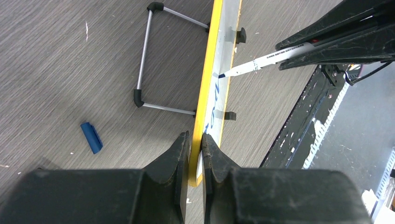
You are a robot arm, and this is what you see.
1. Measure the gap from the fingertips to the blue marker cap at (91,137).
Distance is 17.4 cm.
